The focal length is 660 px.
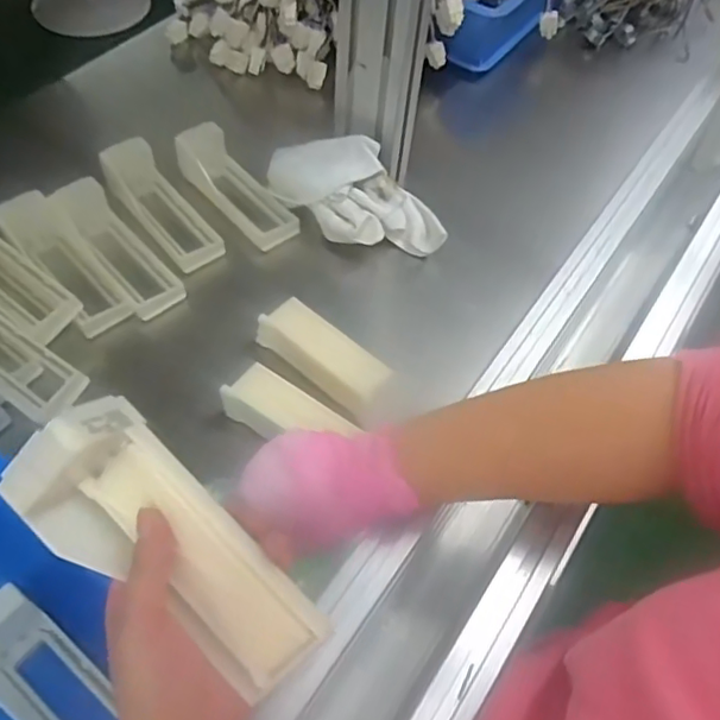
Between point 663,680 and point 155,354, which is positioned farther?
point 155,354

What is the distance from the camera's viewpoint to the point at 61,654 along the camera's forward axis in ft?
1.520

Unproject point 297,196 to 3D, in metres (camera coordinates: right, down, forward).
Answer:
(-0.067, -0.175, 0.712)

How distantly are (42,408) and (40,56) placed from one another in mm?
2190

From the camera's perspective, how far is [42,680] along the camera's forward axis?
457mm

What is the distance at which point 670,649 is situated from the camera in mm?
245

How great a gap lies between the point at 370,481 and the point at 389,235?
39.4cm

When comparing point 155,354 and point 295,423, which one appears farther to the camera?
point 155,354

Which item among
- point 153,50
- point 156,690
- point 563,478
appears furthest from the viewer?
point 153,50

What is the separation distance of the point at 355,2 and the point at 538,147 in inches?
19.93

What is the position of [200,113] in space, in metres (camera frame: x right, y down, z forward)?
(-0.228, -0.352, 0.948)

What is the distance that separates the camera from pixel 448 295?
0.717m

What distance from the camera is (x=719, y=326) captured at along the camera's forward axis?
1.686 meters

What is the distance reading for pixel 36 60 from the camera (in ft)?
7.392

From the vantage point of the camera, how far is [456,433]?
0.369 meters

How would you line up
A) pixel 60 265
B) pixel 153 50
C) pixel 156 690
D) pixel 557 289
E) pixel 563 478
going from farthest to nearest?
pixel 153 50, pixel 60 265, pixel 557 289, pixel 563 478, pixel 156 690

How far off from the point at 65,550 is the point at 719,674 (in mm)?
266

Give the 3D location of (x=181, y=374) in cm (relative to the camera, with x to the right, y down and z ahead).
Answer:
(-16.9, 1.4, 62.6)

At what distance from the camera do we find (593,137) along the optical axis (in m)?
1.051

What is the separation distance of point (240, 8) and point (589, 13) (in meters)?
0.530

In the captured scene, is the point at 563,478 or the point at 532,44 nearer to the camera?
the point at 563,478

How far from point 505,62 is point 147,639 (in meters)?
0.922

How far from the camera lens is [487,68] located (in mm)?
937
